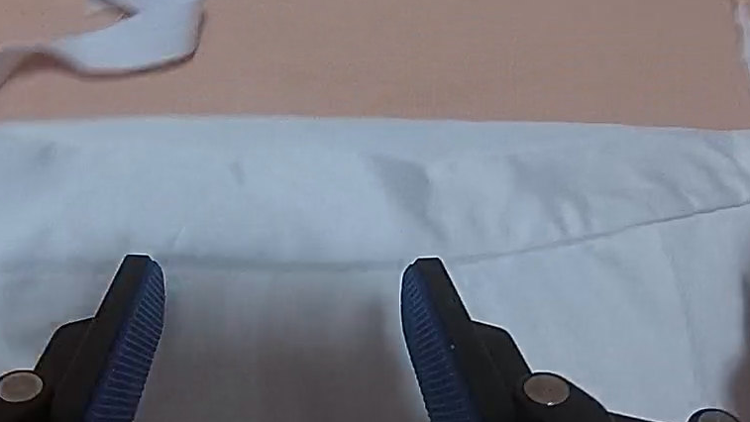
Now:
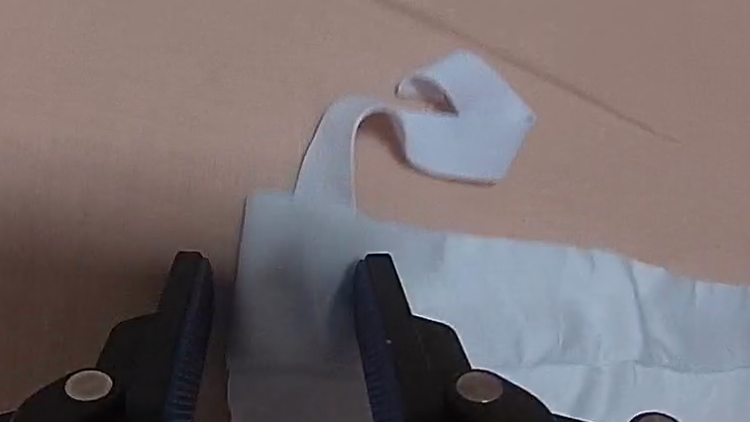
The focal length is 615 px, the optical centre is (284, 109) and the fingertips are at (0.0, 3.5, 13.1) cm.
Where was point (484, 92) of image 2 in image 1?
out of view
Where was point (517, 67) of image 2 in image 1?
out of view
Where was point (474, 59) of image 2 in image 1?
out of view
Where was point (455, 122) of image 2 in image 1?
[127, 24]
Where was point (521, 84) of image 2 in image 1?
out of view
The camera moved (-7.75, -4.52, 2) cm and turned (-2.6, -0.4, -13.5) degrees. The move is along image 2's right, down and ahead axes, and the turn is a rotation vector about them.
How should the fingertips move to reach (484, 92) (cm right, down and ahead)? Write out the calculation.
Match in image 1: out of view, so can't triangulate
Depth ≈ 15.6 cm
Right of the camera ≈ 5.3 cm
Down from the camera ≈ -0.4 cm
Offset = (right, down, depth) - fingertips = (5.3, -0.4, 15.6) - (0.0, 3.5, 13.1) = (5.3, -3.9, 2.5) cm
If I closed now, would that point be between the fingertips? no
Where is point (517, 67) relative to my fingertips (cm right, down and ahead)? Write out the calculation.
Match in image 1: out of view, so can't triangulate
Depth ≈ 16.5 cm
Right of the camera ≈ 6.6 cm
Down from the camera ≈ -1.2 cm
Offset = (right, down, depth) - fingertips = (6.6, -1.2, 16.5) - (0.0, 3.5, 13.1) = (6.6, -4.7, 3.4) cm
If I closed now, would that point be between the fingertips? no
